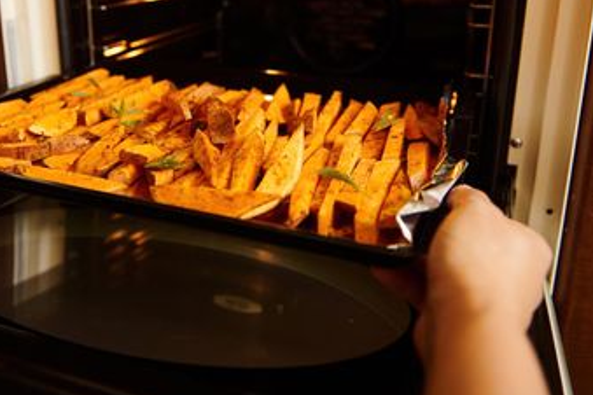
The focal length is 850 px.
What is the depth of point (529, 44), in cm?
72.1
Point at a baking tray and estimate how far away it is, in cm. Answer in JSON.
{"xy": [126, 201], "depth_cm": 63.4}
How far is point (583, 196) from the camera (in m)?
0.684
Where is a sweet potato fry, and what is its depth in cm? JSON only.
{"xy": [212, 200], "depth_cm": 62.3}
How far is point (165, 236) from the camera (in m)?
0.823
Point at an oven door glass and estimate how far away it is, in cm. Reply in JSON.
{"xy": [170, 289], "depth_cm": 72.0}
